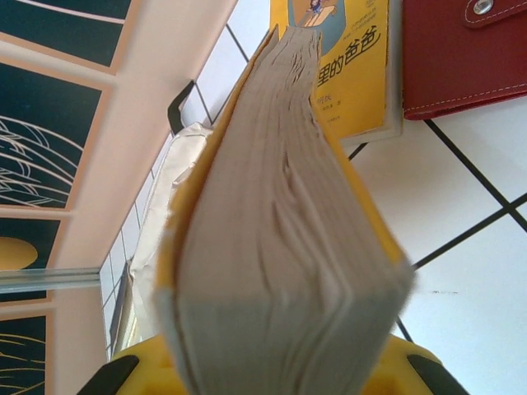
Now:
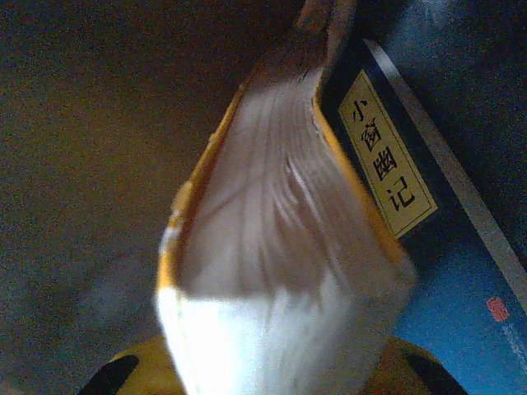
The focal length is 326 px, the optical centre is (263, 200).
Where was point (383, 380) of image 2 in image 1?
on the gripper
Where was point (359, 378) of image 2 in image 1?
on the gripper
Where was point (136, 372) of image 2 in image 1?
on the gripper
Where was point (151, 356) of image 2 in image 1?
on the gripper
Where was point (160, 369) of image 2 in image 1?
on the gripper
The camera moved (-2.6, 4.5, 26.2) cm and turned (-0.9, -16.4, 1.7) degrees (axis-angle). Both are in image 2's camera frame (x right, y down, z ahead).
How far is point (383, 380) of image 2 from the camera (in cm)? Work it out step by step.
Match in image 1: it moves with the camera, so can't triangulate
Estimated depth ~ 5.5 cm
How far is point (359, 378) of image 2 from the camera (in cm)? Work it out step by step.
Match in image 1: it moves with the camera, so can't triangulate
Estimated depth ~ 5.7 cm
